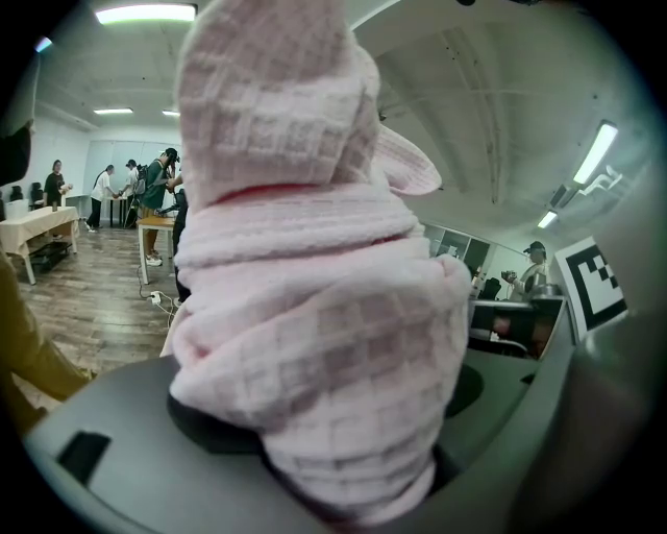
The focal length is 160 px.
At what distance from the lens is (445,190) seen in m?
4.636

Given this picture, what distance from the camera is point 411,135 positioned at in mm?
2800

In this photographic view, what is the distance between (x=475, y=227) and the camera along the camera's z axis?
431.7cm

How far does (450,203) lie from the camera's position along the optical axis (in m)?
4.675

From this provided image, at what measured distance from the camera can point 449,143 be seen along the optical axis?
2.488 meters

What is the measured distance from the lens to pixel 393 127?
2.822 metres

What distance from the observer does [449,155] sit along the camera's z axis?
2.888m
